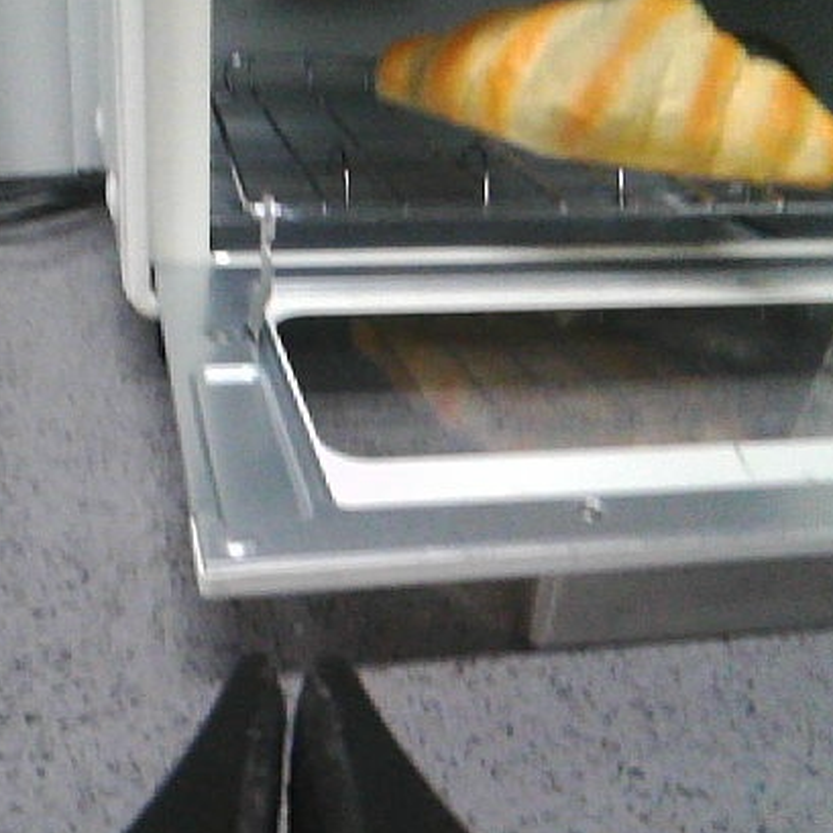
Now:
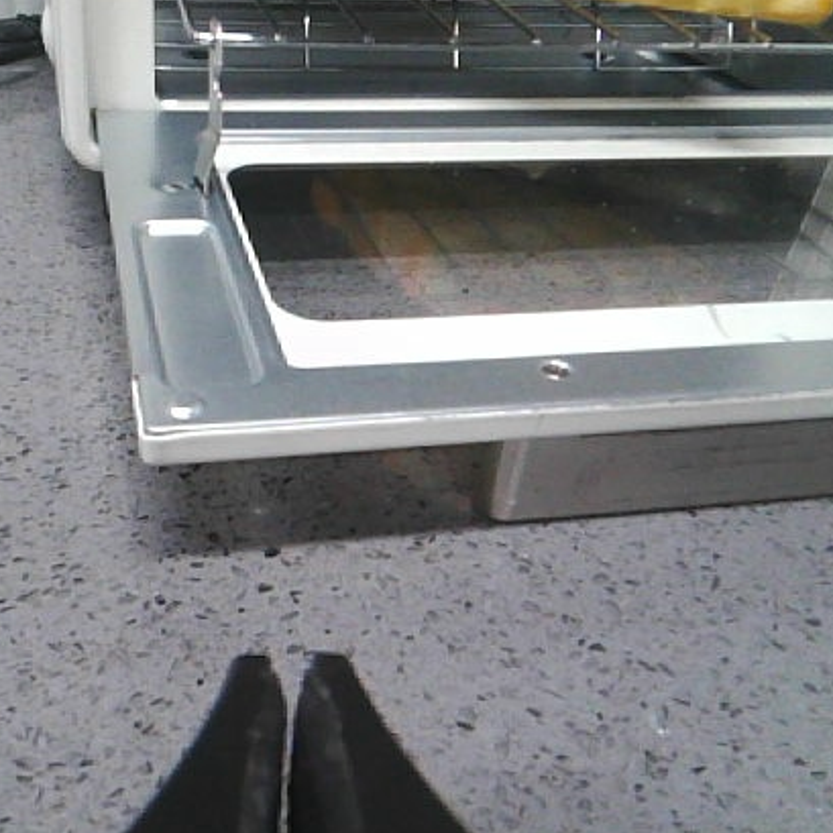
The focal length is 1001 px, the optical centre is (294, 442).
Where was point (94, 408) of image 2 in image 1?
[149, 535]
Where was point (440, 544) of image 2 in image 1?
[481, 669]
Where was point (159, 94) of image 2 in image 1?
[213, 250]
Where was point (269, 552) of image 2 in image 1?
hidden
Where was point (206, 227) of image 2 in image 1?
[257, 374]
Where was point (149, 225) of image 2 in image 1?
[205, 373]
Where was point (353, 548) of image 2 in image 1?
[397, 672]
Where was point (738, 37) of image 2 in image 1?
[754, 197]
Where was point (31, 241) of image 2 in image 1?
[89, 378]
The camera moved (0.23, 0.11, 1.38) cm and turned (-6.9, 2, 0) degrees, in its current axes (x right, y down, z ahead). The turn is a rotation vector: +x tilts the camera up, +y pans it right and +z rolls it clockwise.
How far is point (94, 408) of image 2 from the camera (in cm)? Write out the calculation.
In image 1: (149, 535)
Lens distortion: small
Corrected for the turn = (149, 535) rotated by (6.9, -2, 0) degrees = (114, 414)
Disparity in x = 114 − 94 = 20 px
Pixels from centre = 114 − 294 = -180 px
Depth = (focal length × move right − pixels from centre × move ahead) ÷ disparity = (1001 × 0.23 − (-180) × 1.38) ÷ 20 = (230.23 − (-248.4)) ÷ 20 = 478.63 ÷ 20 = 23.9 cm
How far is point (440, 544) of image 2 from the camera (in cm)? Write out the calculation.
In image 1: (481, 669)
Lens distortion: small
Corrected for the turn = (481, 669) rotated by (6.9, -2, 0) degrees = (442, 544)
Disparity in x = 442 − 440 = 2 px, too small to triangulate
Estimated depth ≈ 20.3 cm
